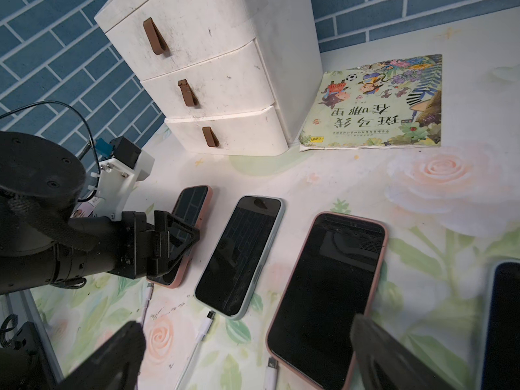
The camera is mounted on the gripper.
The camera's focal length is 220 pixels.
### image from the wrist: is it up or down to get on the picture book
up

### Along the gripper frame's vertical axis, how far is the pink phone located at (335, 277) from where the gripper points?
down: 68 mm

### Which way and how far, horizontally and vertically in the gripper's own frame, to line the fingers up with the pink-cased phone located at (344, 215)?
right: 112 mm, down: 34 mm

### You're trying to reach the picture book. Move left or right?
right

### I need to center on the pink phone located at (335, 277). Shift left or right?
right

